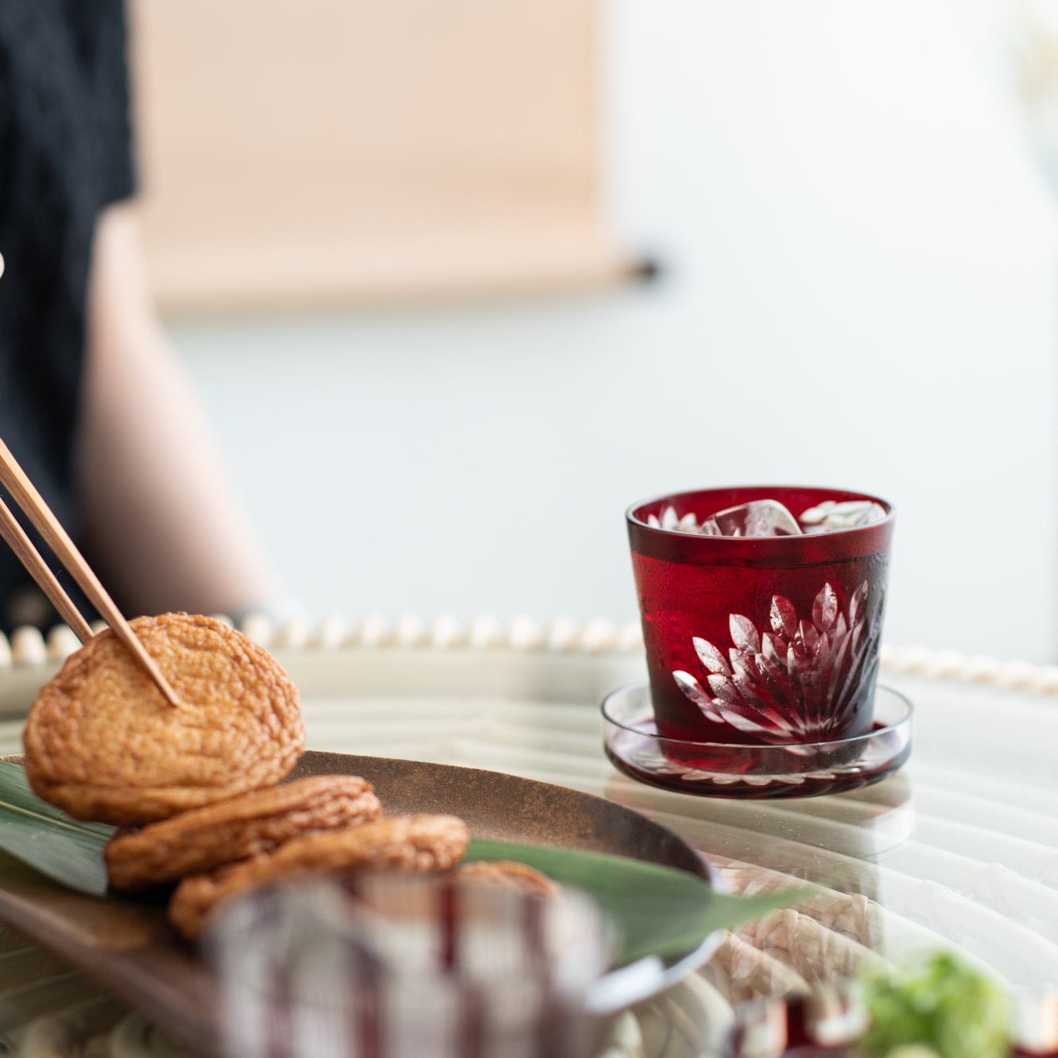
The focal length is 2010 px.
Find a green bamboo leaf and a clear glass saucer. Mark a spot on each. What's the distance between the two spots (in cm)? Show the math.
Green bamboo leaf: pixel (641, 895), depth ≈ 52.4 cm
Clear glass saucer: pixel (753, 760), depth ≈ 65.2 cm
Difference across the image ≈ 4.8 cm
Depth difference = 65.2 - 52.4 = 12.8 cm
Total distance = √(difference across the image² + depth difference²) = √(4.8² + 12.8²) = 13.7 cm
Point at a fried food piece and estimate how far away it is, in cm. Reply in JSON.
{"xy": [326, 858], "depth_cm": 51.7}
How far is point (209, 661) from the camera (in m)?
0.60
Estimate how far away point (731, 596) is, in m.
0.65
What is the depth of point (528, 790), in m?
0.61
